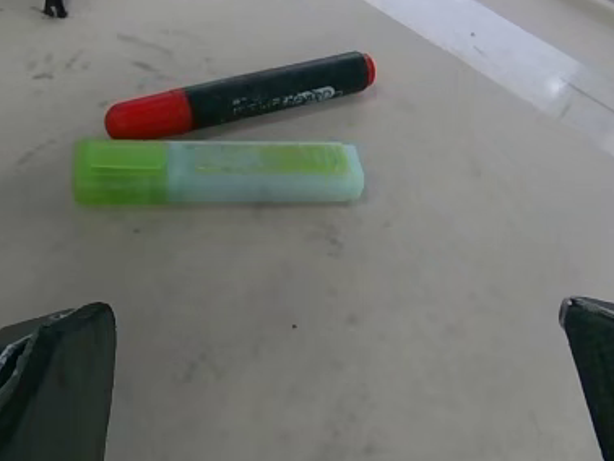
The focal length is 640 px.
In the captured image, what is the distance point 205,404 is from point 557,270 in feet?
0.400

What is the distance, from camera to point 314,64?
0.762 ft

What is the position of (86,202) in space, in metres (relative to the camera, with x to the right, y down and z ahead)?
(-0.067, -0.009, 0.191)

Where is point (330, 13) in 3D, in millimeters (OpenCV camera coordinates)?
(10, -92, 276)

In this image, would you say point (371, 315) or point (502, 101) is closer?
point (371, 315)

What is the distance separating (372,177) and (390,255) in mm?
32

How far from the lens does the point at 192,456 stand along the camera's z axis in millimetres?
152

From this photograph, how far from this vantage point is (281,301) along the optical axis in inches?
7.22

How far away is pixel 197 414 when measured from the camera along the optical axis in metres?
0.159

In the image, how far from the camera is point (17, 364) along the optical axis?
68 mm

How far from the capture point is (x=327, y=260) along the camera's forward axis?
0.195m

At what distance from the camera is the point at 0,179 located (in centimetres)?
18.7

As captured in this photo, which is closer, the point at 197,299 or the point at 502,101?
the point at 197,299

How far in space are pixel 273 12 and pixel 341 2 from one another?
34 millimetres

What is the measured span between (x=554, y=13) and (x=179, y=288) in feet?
0.792

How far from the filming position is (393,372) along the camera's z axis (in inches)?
7.00

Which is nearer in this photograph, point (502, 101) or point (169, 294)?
point (169, 294)

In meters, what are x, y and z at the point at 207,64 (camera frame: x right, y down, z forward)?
(-0.037, -0.062, 0.240)

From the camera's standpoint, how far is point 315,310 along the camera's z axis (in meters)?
0.184

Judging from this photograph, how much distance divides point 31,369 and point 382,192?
161 mm
